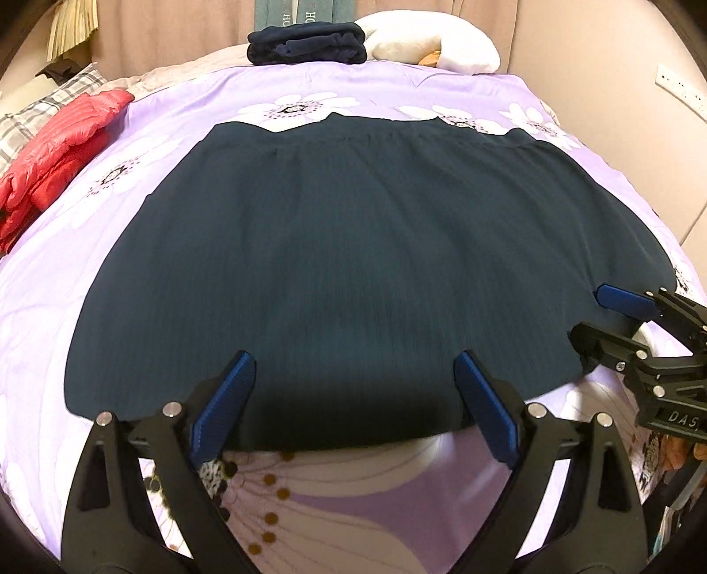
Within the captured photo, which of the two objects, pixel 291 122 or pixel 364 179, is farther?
pixel 291 122

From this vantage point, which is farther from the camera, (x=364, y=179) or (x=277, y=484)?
(x=364, y=179)

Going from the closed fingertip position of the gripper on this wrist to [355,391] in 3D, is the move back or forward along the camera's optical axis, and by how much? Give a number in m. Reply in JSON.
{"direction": "back", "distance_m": 0.025}

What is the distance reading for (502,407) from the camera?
70 mm

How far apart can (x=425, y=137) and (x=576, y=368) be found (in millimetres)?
252

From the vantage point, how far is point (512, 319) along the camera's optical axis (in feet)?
0.410

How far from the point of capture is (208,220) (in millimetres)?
155

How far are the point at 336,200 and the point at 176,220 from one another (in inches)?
4.44

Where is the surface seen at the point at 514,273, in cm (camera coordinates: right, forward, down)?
(9.6, 14.3, -0.5)

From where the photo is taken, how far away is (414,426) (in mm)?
101

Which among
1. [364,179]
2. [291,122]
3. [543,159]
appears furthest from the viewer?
[291,122]

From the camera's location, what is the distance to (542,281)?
0.140 m

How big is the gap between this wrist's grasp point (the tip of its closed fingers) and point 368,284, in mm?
35

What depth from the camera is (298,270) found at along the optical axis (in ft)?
0.462

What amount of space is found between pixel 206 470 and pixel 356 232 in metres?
0.150

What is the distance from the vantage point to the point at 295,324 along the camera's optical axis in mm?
122

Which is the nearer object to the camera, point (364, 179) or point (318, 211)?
point (318, 211)

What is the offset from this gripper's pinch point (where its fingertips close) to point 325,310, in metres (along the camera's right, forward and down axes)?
(-0.013, -0.003, -0.021)

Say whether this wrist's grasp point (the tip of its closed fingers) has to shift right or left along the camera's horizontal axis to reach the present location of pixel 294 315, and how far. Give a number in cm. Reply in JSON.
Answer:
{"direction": "left", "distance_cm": 2.7}

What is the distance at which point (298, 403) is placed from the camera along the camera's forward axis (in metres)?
0.102

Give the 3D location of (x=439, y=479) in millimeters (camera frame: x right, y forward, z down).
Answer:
(38, 91, 86)

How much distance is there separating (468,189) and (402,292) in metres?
0.118

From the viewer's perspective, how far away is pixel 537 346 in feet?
0.380

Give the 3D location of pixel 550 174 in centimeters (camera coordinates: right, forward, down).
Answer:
(22.5, 23.2, -12.2)

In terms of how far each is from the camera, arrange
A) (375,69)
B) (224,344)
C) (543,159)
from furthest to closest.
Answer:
(375,69) > (543,159) > (224,344)

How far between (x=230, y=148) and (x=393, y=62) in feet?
2.001

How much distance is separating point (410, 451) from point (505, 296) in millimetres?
94
